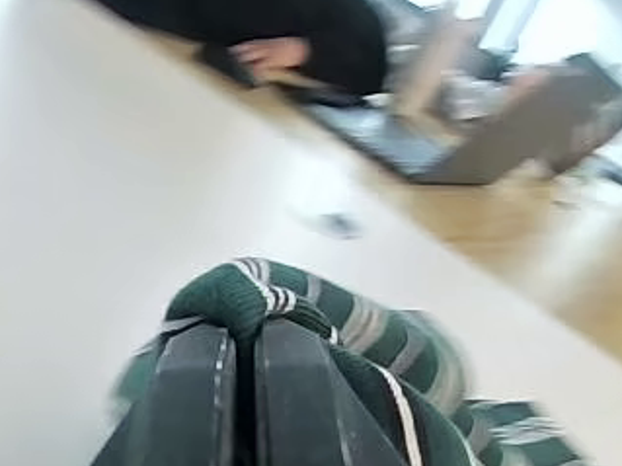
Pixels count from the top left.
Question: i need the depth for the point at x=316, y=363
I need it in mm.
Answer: Around 73 mm.

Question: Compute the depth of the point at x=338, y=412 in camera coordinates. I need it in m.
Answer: I'd estimate 0.066 m.

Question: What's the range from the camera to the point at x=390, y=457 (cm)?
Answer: Roughly 6.3 cm.

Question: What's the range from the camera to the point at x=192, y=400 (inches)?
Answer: 2.6 in or so.

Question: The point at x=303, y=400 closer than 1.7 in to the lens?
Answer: no

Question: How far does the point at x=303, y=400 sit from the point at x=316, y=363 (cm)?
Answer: roughly 0.8 cm

